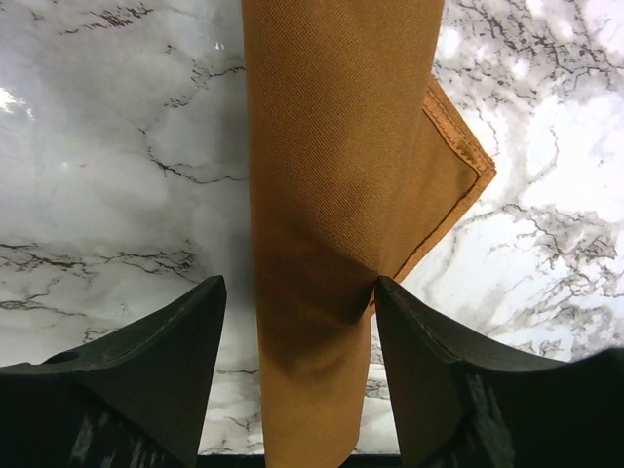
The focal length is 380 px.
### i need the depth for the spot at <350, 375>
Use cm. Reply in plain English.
The spot at <350, 375> appears at a camera distance of 17 cm.

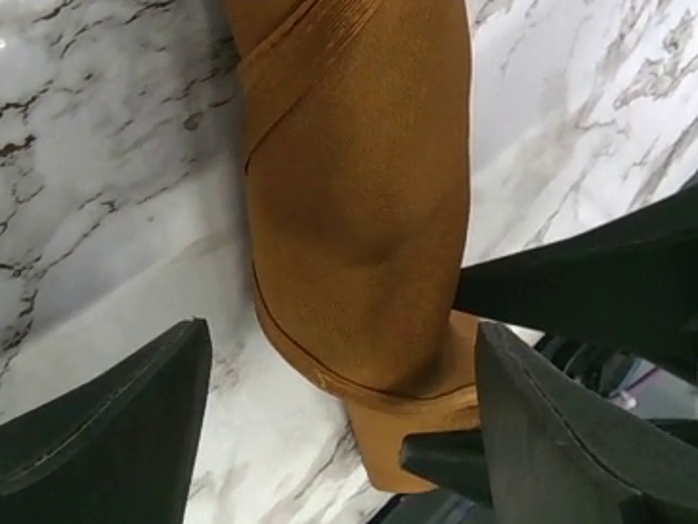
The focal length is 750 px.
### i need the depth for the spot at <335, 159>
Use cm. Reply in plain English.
The spot at <335, 159> appears at a camera distance of 15 cm.

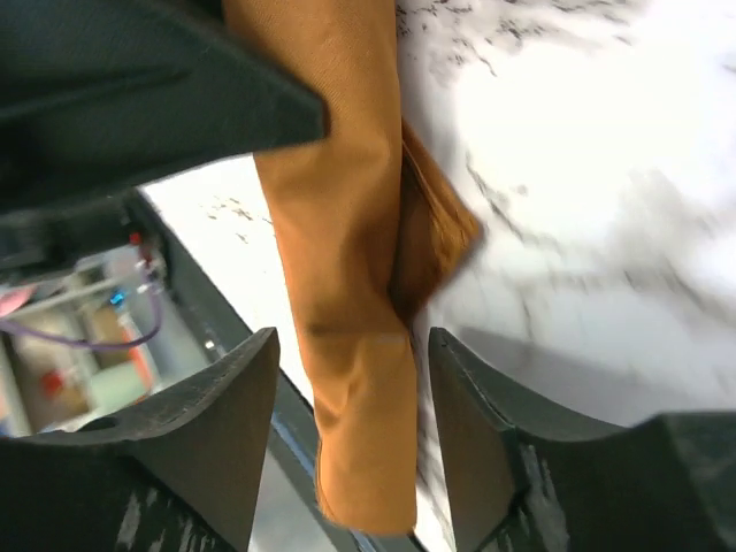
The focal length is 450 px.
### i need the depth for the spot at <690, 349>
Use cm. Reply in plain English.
The spot at <690, 349> appears at a camera distance of 10 cm.

